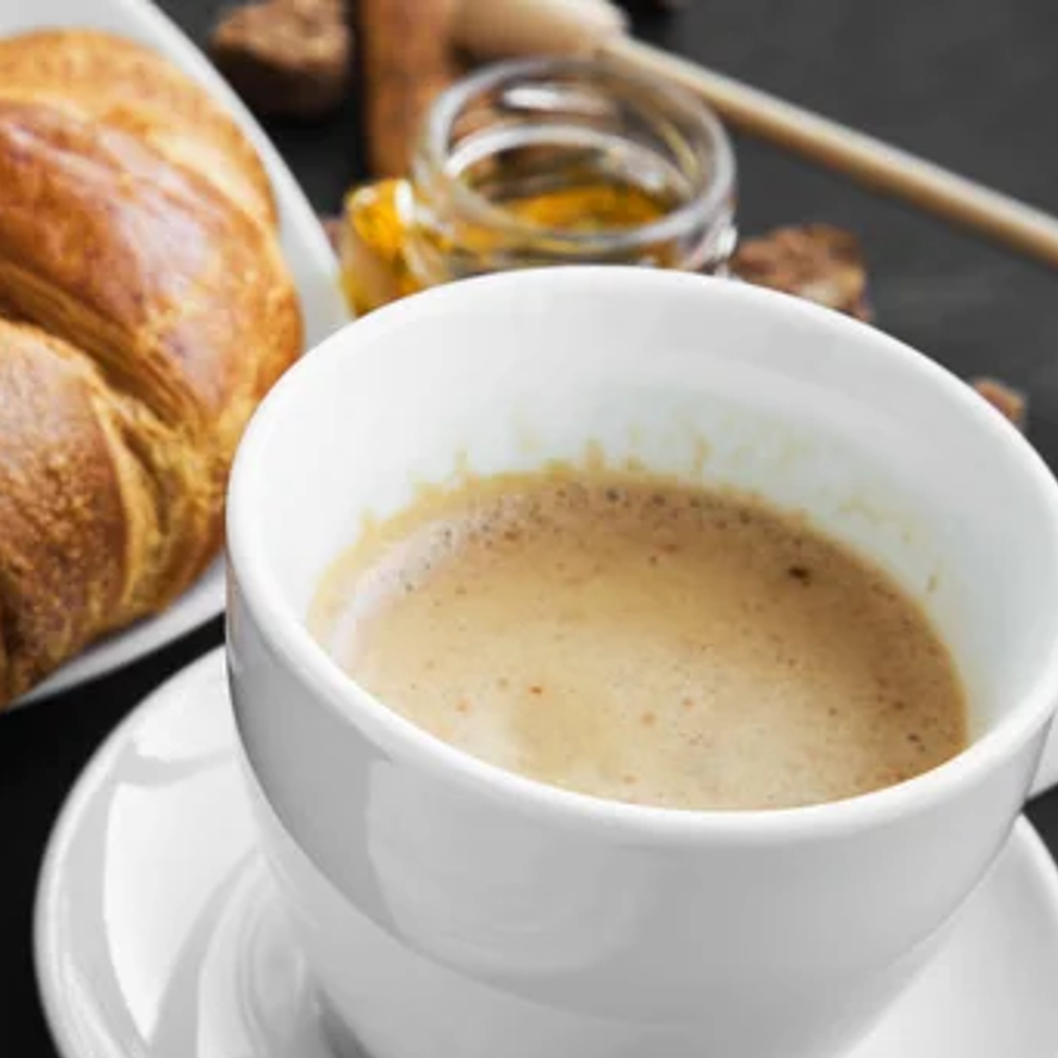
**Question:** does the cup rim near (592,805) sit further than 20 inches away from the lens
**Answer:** Nope

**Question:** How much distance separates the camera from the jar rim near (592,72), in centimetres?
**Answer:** Approximately 52.1 centimetres

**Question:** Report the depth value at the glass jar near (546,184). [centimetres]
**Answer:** Approximately 53.0 centimetres

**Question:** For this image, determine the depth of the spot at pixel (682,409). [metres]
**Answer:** Approximately 0.405 metres

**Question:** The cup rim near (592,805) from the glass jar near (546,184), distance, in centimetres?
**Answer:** Approximately 20.0 centimetres

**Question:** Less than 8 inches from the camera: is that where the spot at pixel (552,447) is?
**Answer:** Nope

